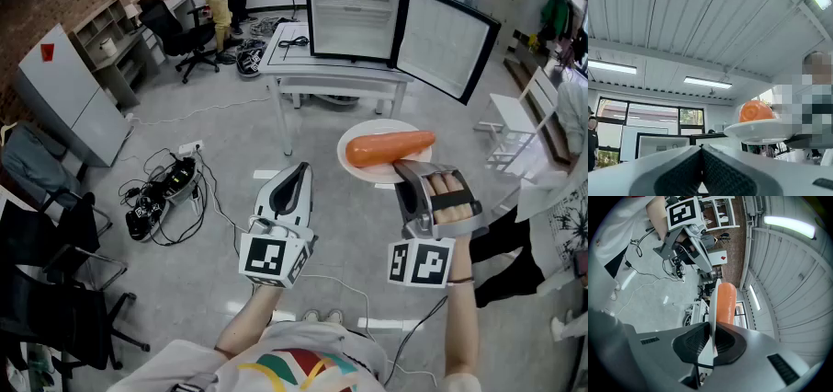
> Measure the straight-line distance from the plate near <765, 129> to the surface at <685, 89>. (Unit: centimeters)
377
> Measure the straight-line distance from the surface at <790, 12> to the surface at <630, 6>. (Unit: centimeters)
245
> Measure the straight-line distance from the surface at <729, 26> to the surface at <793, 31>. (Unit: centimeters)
128
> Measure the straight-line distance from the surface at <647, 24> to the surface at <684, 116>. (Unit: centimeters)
316
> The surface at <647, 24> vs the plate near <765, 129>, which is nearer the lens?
plate near <765, 129>
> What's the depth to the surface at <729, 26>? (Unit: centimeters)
187
